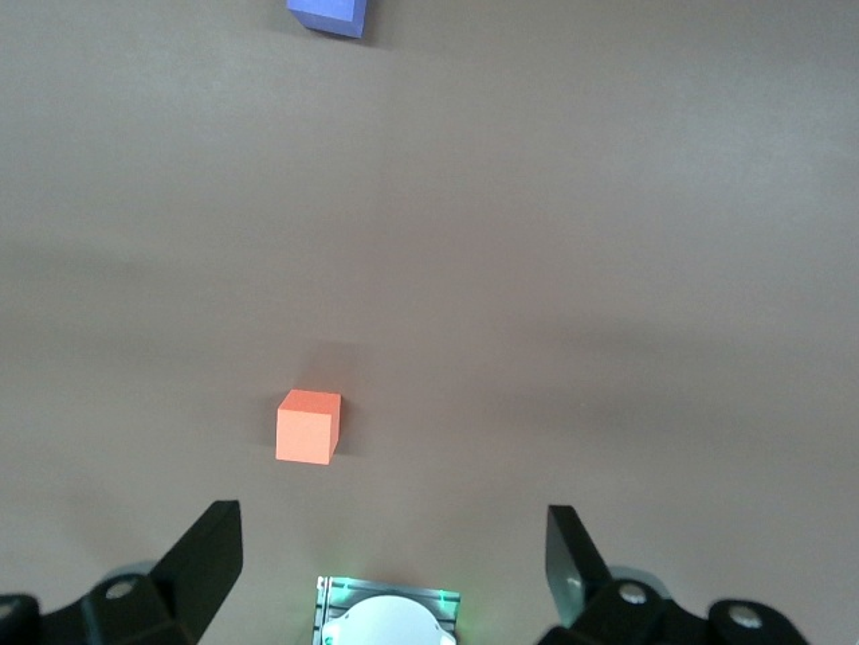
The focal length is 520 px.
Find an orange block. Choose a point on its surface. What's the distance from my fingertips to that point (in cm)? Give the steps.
Where the fingertips would meet: pixel (398, 513), depth: about 16.4 cm
Orange block: pixel (309, 415), depth: about 57.2 cm
Forward = object depth - fingertip depth = 57.2 - 16.4 = 40.8 cm
Right of the fingertips: about -12.5 cm
Down from the fingertips: about 4.1 cm
Distance = sqrt(forward^2 + right^2 + down^2) = sqrt(40.8^2 + (-12.5)^2 + 4.1^2) = 42.9 cm
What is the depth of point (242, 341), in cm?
61.2
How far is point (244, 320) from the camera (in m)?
0.605
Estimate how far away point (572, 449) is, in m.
0.650
